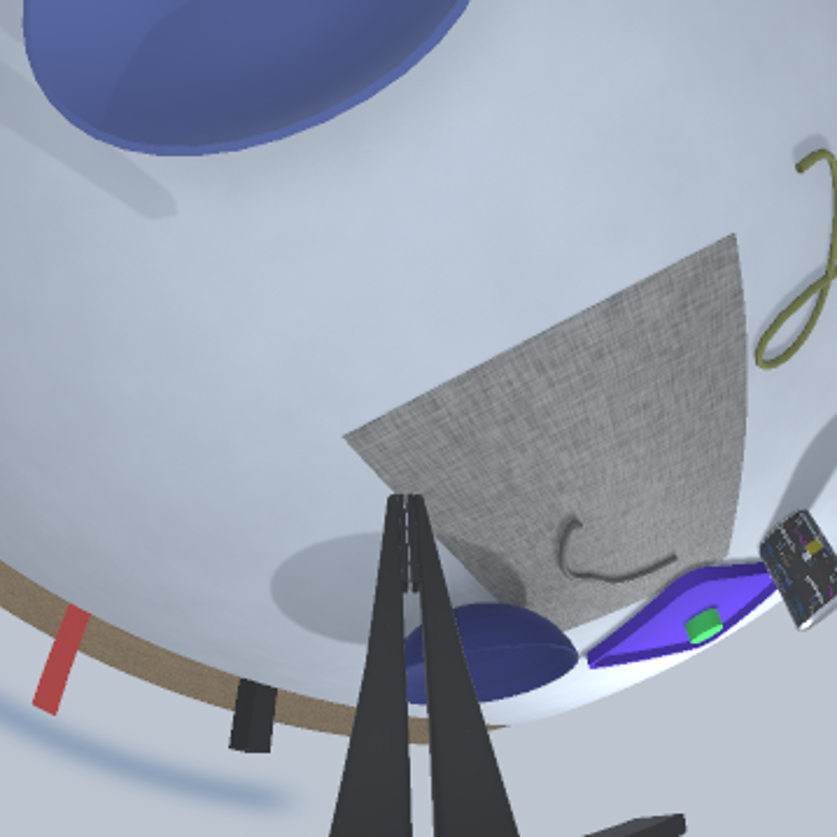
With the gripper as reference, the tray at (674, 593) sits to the right.
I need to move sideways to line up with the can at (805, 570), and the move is 39.0 centimetres to the right.
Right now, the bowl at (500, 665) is 31.5 centimetres from the gripper tips.
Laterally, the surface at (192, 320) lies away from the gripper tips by 8.9 centimetres to the left.
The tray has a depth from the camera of 31.0 centimetres.
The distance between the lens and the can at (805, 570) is 22.3 centimetres.
